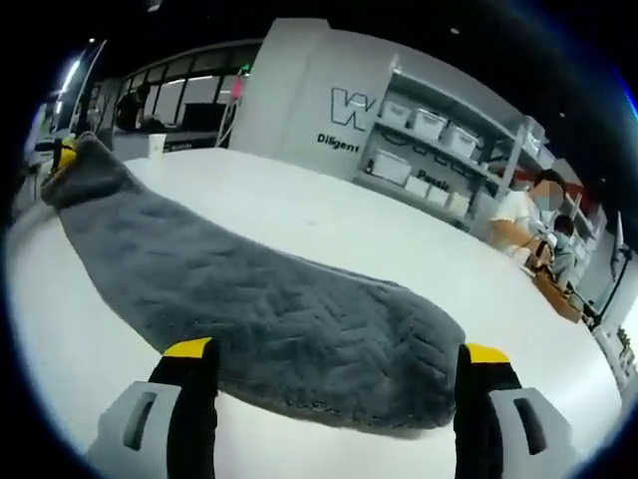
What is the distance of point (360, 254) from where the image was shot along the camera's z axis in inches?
12.43

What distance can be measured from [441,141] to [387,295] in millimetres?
2136

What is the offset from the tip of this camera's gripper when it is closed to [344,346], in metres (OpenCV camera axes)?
(-0.001, 0.021, 0.024)

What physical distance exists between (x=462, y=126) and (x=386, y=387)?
9.421ft

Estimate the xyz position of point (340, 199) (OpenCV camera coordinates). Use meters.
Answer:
(0.027, -0.137, 0.577)

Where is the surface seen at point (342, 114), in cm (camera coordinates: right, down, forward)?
(13.8, -159.6, 214.6)

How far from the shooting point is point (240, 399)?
9.6 cm

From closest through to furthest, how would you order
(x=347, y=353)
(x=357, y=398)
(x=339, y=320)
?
1. (x=357, y=398)
2. (x=347, y=353)
3. (x=339, y=320)

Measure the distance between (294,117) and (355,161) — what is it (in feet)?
3.031

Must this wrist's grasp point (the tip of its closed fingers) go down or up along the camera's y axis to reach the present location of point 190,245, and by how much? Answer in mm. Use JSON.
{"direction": "up", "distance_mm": 58}

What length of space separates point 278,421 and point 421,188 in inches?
88.03

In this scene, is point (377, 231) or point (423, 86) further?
point (423, 86)

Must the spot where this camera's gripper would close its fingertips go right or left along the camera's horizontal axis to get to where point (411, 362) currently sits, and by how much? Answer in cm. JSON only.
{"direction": "right", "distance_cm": 5.1}

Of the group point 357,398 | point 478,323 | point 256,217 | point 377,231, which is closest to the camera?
point 357,398

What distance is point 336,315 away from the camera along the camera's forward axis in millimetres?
180

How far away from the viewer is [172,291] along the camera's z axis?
0.136 m

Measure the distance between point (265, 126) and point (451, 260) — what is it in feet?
8.396

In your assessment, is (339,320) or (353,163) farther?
(353,163)

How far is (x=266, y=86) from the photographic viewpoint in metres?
1.924

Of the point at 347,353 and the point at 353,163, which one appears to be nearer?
the point at 347,353

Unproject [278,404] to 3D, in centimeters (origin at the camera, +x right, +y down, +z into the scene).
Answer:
(-3.1, 9.3, 9.8)

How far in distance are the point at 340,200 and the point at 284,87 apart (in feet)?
7.687

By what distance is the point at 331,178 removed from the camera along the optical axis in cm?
84.1

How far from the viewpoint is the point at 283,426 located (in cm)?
9.1

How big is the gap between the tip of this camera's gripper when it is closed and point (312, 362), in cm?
3.4

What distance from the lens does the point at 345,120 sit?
2.176 metres

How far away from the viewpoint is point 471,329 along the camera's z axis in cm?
22.6
